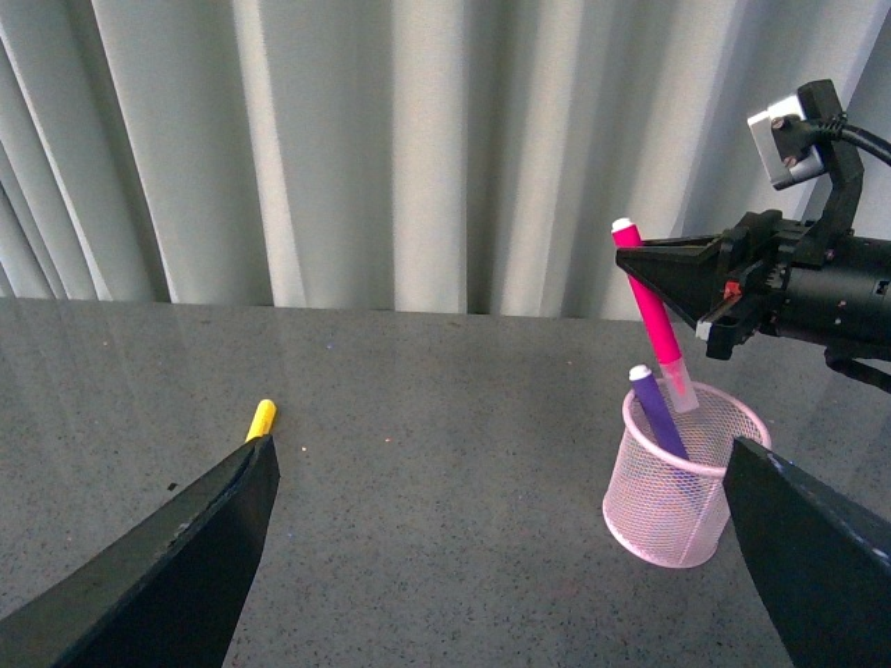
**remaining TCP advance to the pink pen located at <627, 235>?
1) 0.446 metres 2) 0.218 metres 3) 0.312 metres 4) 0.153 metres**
2

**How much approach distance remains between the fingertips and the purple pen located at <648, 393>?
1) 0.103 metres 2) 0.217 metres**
2

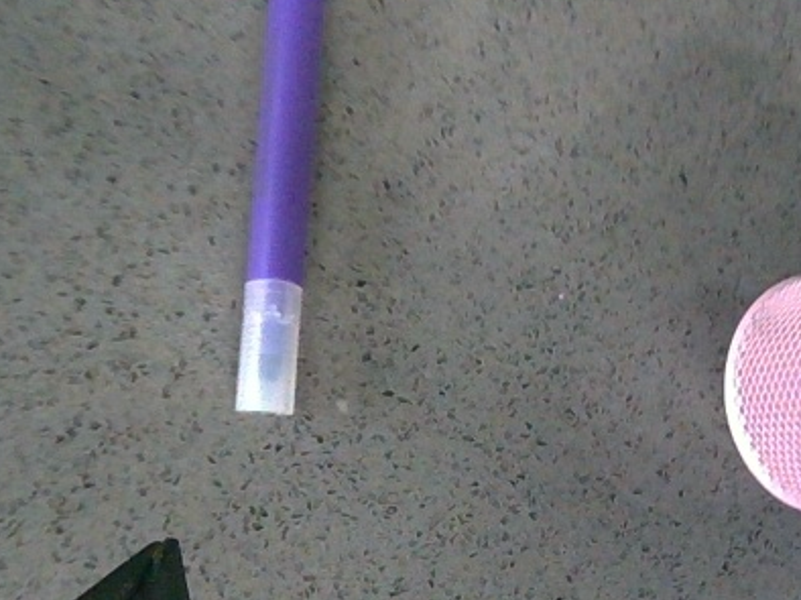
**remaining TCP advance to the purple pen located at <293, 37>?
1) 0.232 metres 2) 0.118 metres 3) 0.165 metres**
3

